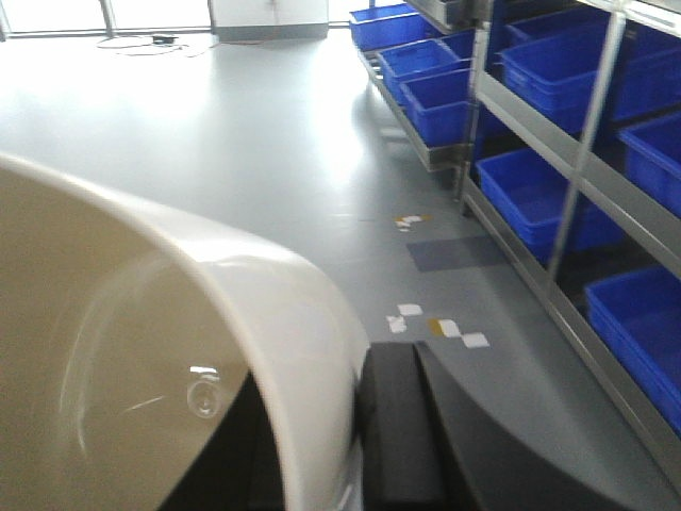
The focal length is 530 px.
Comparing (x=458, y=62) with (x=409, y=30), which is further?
(x=409, y=30)

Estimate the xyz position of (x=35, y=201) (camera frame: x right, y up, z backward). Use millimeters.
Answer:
(-74, 9, -129)

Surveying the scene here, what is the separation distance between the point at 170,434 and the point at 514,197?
5.643ft

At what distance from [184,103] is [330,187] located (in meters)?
1.352

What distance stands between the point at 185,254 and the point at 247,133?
2765 millimetres

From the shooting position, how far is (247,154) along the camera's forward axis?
2.553 m

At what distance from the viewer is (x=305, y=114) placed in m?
2.962

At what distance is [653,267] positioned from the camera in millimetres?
1288

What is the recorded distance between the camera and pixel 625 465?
3.898 feet

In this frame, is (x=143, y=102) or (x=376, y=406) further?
(x=143, y=102)

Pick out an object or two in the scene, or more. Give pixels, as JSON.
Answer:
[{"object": "white bin", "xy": [214, 320]}]

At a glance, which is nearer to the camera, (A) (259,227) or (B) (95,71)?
(A) (259,227)

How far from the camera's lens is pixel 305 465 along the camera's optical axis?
79mm

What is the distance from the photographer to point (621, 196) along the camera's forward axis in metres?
1.120

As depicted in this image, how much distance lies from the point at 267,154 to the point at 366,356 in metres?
2.498

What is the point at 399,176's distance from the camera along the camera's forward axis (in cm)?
233.8

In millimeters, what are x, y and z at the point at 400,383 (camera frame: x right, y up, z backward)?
(11, -27, -99)

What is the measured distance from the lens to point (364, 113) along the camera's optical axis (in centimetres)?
296.0
